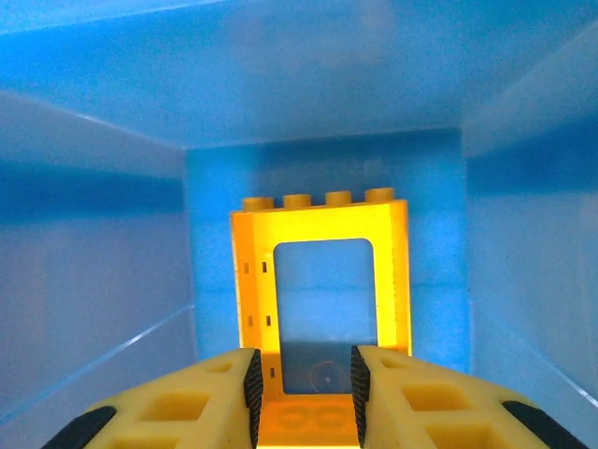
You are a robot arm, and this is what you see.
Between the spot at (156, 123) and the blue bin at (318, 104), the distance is 0.056 meters.
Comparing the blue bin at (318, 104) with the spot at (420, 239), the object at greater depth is the spot at (420, 239).
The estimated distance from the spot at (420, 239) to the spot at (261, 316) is 0.079 meters.
